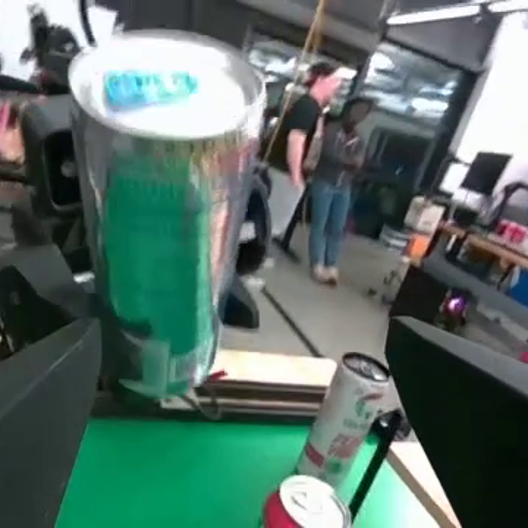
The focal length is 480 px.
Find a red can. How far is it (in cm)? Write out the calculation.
Location: (305, 505)
Endpoints: (266, 501), (342, 501)
Size in the image = 342 − 266 = 76 px
Actual size ≈ 5.8 cm
Distance = focal length × actual size / size in the image = 480 × 5.8 / 76 = 36.6 cm
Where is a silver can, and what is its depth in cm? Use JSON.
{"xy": [169, 88], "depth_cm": 13.0}
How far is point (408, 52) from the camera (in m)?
4.587
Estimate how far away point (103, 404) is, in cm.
56.2
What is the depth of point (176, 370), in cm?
17.5
